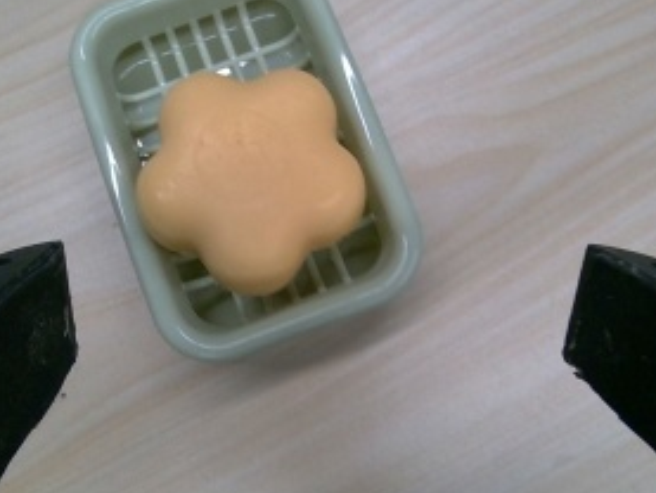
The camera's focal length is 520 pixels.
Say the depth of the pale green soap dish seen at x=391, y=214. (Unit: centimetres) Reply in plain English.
Looking through the camera, the pale green soap dish seen at x=391, y=214 is about 15.5 centimetres away.
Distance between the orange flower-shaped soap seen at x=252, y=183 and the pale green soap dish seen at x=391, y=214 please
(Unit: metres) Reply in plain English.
A straight line from the orange flower-shaped soap seen at x=252, y=183 to the pale green soap dish seen at x=391, y=214 would be 0.044 metres long.
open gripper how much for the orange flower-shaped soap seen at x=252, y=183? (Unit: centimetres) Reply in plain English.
The span of the orange flower-shaped soap seen at x=252, y=183 from edge to edge is 6.4 centimetres.
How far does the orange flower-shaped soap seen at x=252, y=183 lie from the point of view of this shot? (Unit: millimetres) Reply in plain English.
Looking through the camera, the orange flower-shaped soap seen at x=252, y=183 is about 143 millimetres away.
